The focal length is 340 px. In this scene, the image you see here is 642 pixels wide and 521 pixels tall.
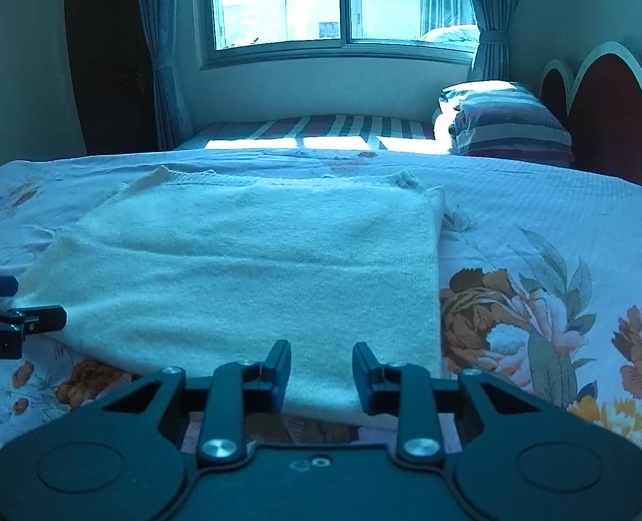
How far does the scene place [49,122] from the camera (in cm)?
185.0

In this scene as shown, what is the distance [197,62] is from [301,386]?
7.309 ft

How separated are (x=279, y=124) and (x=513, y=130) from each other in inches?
49.85

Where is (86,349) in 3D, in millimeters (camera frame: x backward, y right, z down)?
(-201, -171, 63)

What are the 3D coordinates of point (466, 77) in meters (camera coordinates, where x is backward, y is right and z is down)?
(-1.623, 0.819, -1.041)

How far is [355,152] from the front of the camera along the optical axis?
0.498 metres

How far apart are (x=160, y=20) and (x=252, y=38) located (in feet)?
1.998

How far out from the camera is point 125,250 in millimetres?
303

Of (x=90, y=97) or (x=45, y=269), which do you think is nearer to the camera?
(x=45, y=269)

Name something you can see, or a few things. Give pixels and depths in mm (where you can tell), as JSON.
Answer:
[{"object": "window", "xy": [344, 1]}, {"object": "bed", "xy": [561, 214], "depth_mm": 324}, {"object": "striped pillows", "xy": [506, 123], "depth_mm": 1059}]

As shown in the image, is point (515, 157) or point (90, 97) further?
point (90, 97)

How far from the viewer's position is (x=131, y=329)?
21.7 centimetres

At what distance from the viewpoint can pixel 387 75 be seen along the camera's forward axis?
67.65 inches

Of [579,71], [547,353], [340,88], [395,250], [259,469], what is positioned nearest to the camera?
[259,469]

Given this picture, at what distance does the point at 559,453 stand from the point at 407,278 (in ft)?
0.617

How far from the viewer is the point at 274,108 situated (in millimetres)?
1933

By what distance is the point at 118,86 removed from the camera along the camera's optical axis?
6.272 feet

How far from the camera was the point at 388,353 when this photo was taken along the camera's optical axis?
190 mm
